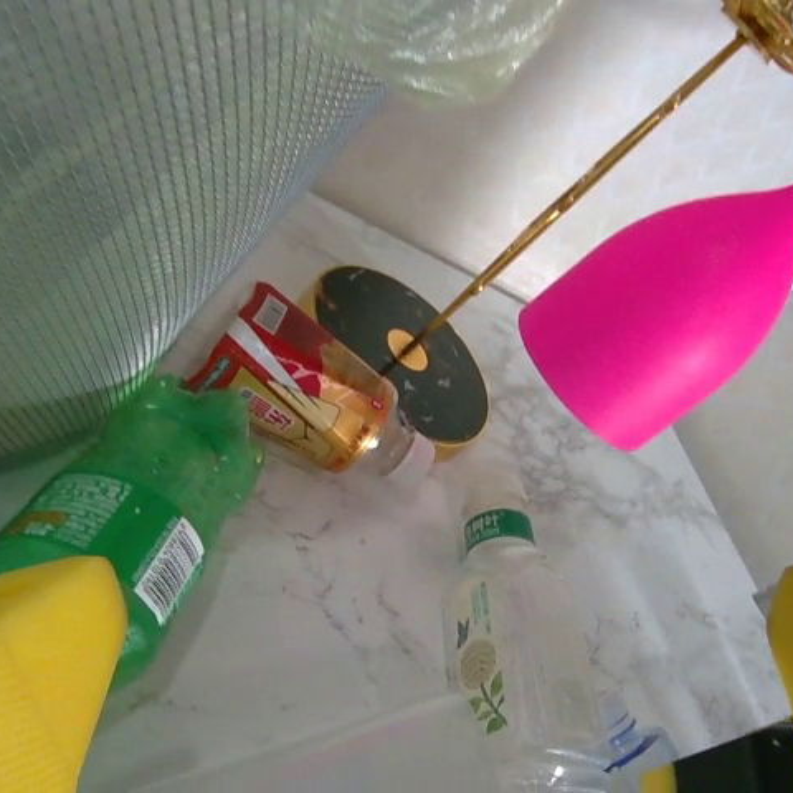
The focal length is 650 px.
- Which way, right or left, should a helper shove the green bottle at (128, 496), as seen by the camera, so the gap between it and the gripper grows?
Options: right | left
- left
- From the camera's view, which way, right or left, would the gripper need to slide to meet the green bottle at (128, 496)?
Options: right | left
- left
